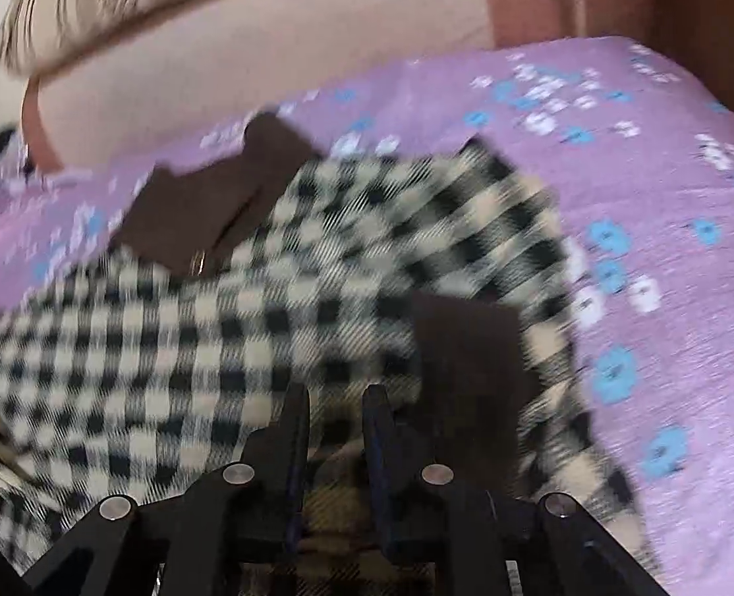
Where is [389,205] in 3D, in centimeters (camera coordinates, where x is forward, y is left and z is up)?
(20.6, -1.2, 4.8)

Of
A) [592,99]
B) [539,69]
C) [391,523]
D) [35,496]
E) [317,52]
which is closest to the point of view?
[391,523]

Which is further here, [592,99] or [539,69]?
[539,69]

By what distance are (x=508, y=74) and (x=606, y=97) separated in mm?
102

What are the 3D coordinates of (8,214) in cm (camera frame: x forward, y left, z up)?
(44.9, 57.0, 13.2)

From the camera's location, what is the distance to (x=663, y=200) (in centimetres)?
20.1

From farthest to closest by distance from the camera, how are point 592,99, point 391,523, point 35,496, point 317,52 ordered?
point 317,52
point 592,99
point 35,496
point 391,523

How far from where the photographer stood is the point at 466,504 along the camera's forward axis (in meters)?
0.070

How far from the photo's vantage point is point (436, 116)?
0.304m

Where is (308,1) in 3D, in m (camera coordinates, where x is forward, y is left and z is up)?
(0.359, 0.058, 0.329)

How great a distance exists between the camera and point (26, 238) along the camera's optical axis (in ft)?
1.310

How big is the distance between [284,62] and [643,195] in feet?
1.286

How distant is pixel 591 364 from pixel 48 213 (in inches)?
24.34

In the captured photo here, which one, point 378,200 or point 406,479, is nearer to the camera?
point 406,479

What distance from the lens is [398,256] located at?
186mm

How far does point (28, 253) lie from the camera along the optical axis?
0.369 m

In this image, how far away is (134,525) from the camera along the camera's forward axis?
0.059 metres

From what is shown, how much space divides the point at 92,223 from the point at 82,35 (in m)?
0.268

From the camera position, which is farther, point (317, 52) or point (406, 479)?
point (317, 52)

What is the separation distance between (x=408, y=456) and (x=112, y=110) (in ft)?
1.852

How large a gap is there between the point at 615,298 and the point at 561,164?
10.9 cm

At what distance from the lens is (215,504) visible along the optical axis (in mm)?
67

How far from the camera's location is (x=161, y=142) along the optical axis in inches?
18.15
